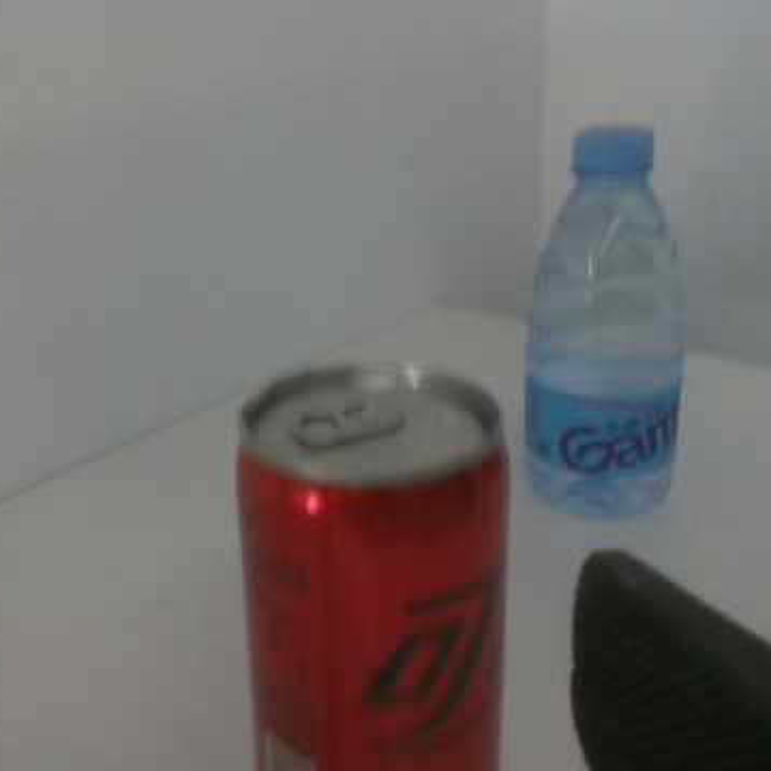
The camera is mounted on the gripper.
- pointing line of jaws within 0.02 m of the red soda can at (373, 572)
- No
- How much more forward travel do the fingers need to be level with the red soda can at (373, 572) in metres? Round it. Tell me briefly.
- Looks like 0.08 m.
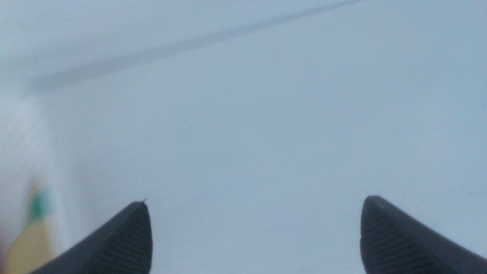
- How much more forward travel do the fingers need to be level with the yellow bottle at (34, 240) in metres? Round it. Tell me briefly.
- Looks like 0.22 m.
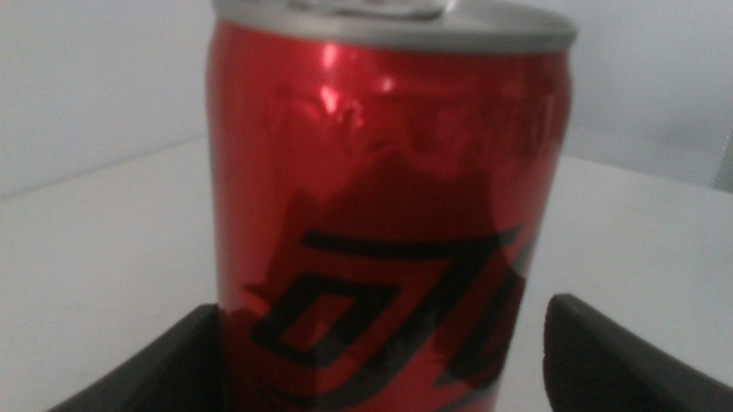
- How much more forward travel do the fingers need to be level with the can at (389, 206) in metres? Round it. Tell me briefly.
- Looks like 0.10 m.
